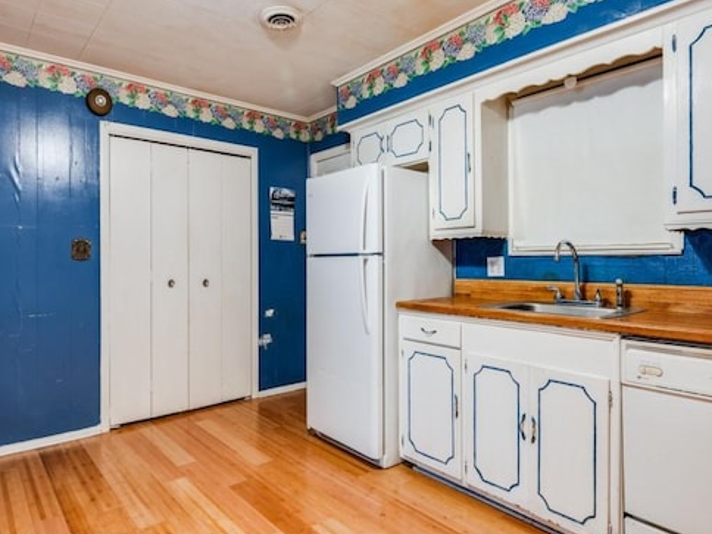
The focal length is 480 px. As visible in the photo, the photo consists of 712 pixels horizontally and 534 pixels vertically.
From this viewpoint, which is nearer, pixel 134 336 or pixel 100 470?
pixel 100 470

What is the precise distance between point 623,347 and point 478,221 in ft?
3.26

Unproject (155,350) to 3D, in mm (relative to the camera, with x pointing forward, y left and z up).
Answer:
(3380, 1436, -595)

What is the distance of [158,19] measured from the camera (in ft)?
7.95

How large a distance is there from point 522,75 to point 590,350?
1.35 metres

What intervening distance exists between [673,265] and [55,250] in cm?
336

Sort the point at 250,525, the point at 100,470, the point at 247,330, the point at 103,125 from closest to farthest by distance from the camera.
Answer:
the point at 250,525, the point at 100,470, the point at 103,125, the point at 247,330

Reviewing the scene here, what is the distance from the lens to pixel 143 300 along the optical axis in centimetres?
331

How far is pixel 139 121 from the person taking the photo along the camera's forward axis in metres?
3.27

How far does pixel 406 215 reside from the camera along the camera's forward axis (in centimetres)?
272

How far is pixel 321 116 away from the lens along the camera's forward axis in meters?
4.14

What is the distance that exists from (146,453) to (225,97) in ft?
8.48

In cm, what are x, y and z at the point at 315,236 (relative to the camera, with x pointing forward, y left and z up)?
(302, 26, 20)

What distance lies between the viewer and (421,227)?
9.20 feet

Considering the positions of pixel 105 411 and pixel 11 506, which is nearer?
pixel 11 506

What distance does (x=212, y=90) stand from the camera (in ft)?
11.5

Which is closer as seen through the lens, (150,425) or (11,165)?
(11,165)

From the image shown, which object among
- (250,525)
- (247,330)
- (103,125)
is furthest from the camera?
(247,330)

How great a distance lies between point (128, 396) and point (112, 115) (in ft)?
6.32

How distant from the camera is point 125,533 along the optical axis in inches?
79.4

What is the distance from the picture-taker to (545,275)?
2551mm

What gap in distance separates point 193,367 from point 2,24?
244 cm

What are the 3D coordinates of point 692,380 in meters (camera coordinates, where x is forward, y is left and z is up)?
(1.58, -1.07, -0.36)
